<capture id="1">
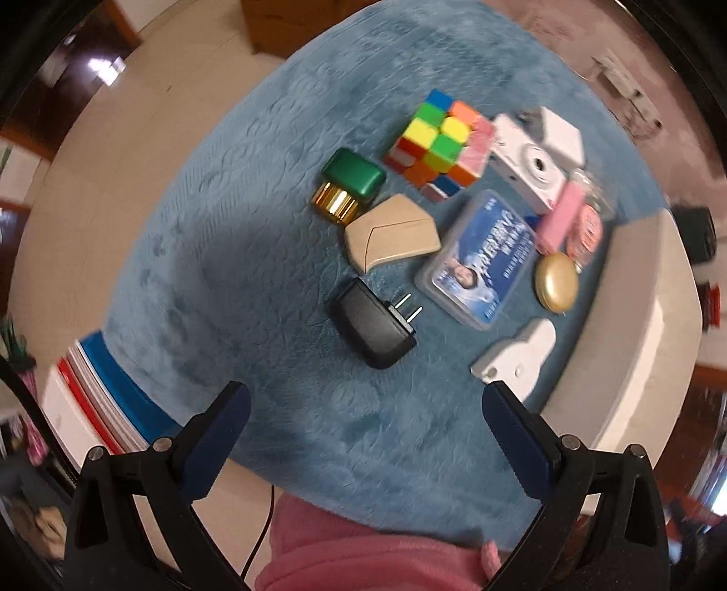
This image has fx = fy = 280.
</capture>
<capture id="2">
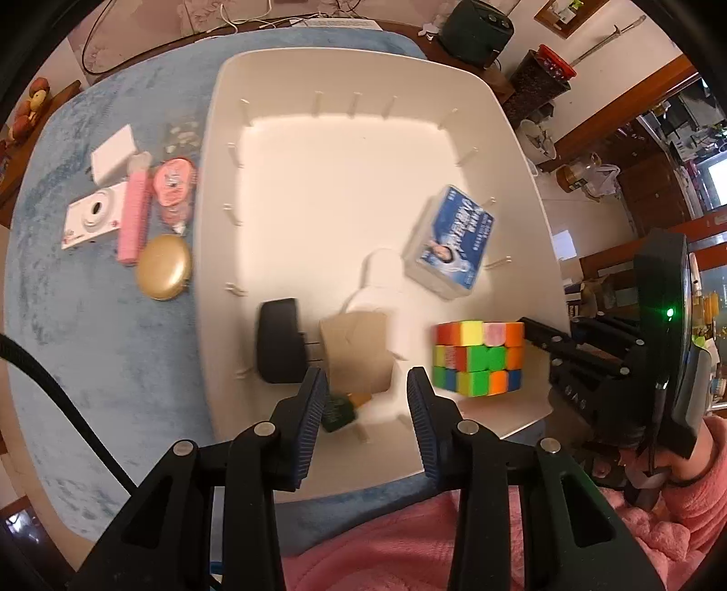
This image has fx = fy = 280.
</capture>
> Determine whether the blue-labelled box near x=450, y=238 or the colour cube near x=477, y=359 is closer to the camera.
The colour cube is closest.
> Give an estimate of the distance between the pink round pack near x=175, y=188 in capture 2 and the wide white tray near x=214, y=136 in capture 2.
It's about 7.4 cm.
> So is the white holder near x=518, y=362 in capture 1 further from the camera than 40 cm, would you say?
Nope
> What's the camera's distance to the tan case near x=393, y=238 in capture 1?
Somewhere near 19.6 cm.
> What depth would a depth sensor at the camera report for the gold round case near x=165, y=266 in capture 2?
Its depth is about 17.6 cm.
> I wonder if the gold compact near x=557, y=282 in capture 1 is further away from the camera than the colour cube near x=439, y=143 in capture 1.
Yep
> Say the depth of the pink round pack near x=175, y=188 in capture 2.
Maybe 18.3 cm.
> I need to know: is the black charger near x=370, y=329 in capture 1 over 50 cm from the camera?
Nope
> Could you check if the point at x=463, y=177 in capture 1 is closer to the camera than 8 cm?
Nope
